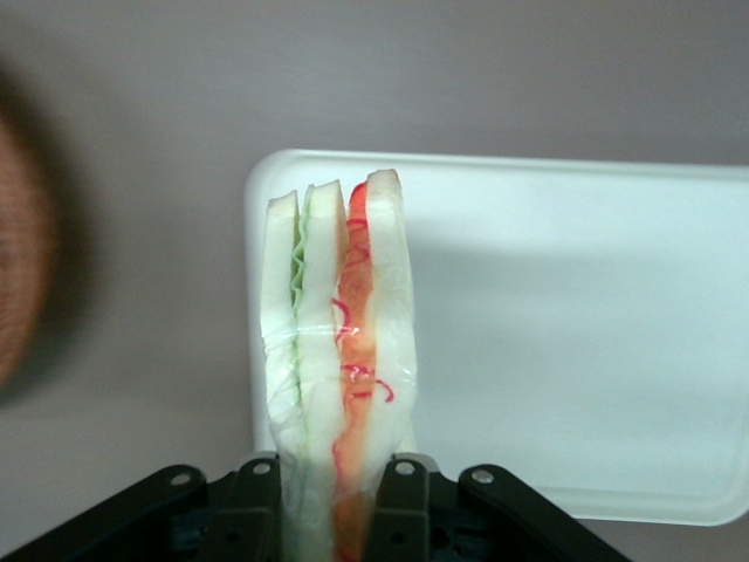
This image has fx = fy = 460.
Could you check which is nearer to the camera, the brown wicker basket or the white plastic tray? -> Pretty sure it's the brown wicker basket.
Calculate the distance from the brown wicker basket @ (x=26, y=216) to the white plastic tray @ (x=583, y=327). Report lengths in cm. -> ~36.2 centimeters
